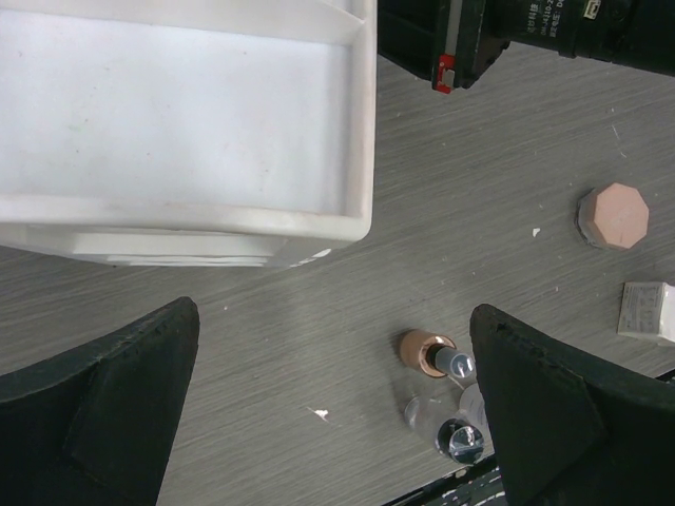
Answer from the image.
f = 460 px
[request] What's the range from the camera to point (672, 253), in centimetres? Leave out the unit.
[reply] 50.1
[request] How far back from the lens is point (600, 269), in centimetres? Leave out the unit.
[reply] 48.0
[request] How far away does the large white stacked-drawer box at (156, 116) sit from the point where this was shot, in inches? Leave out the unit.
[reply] 7.9
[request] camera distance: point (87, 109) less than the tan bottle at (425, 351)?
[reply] yes
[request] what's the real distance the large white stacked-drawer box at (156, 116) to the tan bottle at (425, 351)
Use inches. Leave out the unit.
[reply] 10.8
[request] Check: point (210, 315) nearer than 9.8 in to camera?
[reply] no
